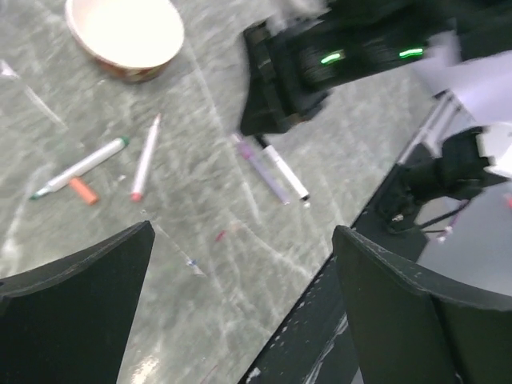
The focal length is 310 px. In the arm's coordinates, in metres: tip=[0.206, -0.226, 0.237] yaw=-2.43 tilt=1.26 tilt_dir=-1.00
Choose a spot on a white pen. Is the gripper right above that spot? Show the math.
White pen: pixel (145, 160)
Where the gripper would land: (163, 273)
Gap right in the picture ~ -0.037 m
Gap up in the picture ~ 0.123 m
Picture right, in the arm's axes = (cos(yaw), sin(yaw)) = (cos(-2.43), sin(-2.43)) = (-0.757, -0.653)
Picture up, in the arm's axes = (-sin(yaw), cos(yaw)) = (0.653, -0.757)
Move = gap right * picture right + gap up * picture up = -0.037 * (-0.757, -0.653) + 0.123 * (0.653, -0.757) = (0.108, -0.069) m
Goal = tip + move = (0.206, -0.226) + (0.108, -0.069) = (0.314, -0.295) m
Length of the move = sqrt(0.108**2 + (-0.069)**2) = 0.128 m
Lined up (within 0.02 m)? 0.128 >= 0.02, so no
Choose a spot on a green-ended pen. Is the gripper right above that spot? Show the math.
Green-ended pen: pixel (94, 159)
Where the gripper would land: (163, 273)
Gap right in the picture ~ -0.088 m
Gap up in the picture ~ 0.113 m
Picture right, in the arm's axes = (cos(yaw), sin(yaw)) = (cos(-2.43), sin(-2.43)) = (-0.757, -0.653)
Picture up, in the arm's axes = (-sin(yaw), cos(yaw)) = (0.653, -0.757)
Move = gap right * picture right + gap up * picture up = -0.088 * (-0.757, -0.653) + 0.113 * (0.653, -0.757) = (0.140, -0.028) m
Goal = tip + move = (0.206, -0.226) + (0.140, -0.028) = (0.346, -0.254) m
Length of the move = sqrt(0.140**2 + (-0.028)**2) = 0.143 m
Lined up (within 0.02 m)? 0.143 >= 0.02, so no
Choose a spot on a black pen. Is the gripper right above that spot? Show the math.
Black pen: pixel (269, 150)
Where the gripper would land: (163, 273)
Gap right in the picture ~ 0.121 m
Gap up in the picture ~ 0.172 m
Picture right, in the arm's axes = (cos(yaw), sin(yaw)) = (cos(-2.43), sin(-2.43)) = (-0.757, -0.653)
Picture up, in the arm's axes = (-sin(yaw), cos(yaw)) = (0.653, -0.757)
Move = gap right * picture right + gap up * picture up = 0.121 * (-0.757, -0.653) + 0.172 * (0.653, -0.757) = (0.021, -0.209) m
Goal = tip + move = (0.206, -0.226) + (0.021, -0.209) = (0.227, -0.435) m
Length of the move = sqrt(0.021**2 + (-0.209)**2) = 0.210 m
Lined up (within 0.02 m)? 0.210 >= 0.02, so no
